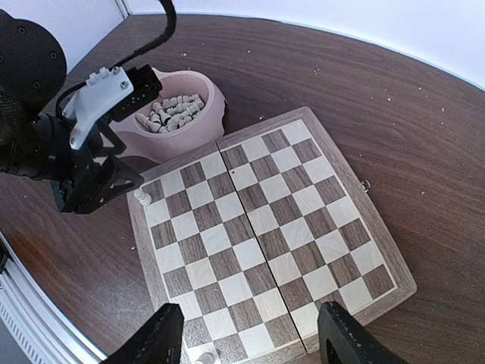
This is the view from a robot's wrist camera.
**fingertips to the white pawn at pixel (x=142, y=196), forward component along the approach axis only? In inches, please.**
Something like 8.1 in.

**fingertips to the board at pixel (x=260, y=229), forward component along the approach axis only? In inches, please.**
Something like 7.0 in.

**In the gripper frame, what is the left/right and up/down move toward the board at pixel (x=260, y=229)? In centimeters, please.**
The sideways and vertical offset from the gripper's axis to the board at pixel (x=260, y=229) is 1.3 cm right and 7.9 cm down.

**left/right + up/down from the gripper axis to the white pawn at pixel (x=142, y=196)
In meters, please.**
The gripper should go 0.132 m left and 0.054 m down.

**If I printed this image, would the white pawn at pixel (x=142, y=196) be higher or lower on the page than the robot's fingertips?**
In the image, the white pawn at pixel (x=142, y=196) appears higher than the robot's fingertips.

